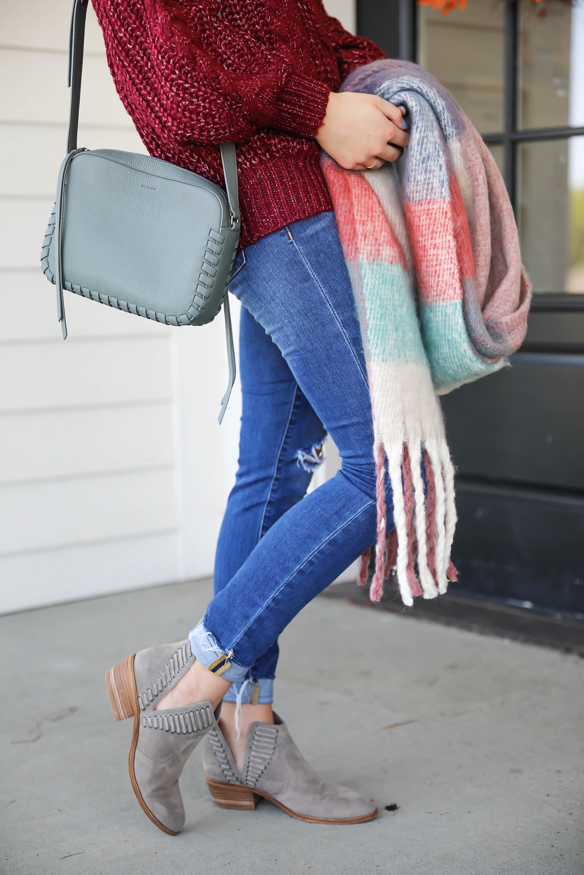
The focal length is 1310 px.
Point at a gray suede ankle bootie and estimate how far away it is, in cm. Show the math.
Location: (158, 728)
Opposite edges: (151, 648), (168, 833)
Size in the image = √((168 − 151)² + (833 − 648)²) = 186 px
Physical size ≈ 27.4 cm
Distance = focal length × physical size / size in the image = 1310 × 27.4 / 186 = 193.0 cm
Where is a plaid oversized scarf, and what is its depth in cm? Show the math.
Location: (426, 309)
Opposite edges: (409, 602), (426, 73)
Size in the image = √((426 − 409)² + (602 − 73)²) = 529 px
Physical size ≈ 74.2 cm
Distance = focal length × physical size / size in the image = 1310 × 74.2 / 529 = 183.7 cm
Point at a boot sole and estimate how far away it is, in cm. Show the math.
Location: (124, 711)
Opposite edges: (117, 664), (166, 834)
Size in the image = √((166 − 117)² + (834 − 664)²) = 177 px
Physical size ≈ 26.2 cm
Distance = focal length × physical size / size in the image = 1310 × 26.2 / 177 = 193.9 cm
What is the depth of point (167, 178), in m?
1.77
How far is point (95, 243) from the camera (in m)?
1.82
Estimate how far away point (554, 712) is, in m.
2.37
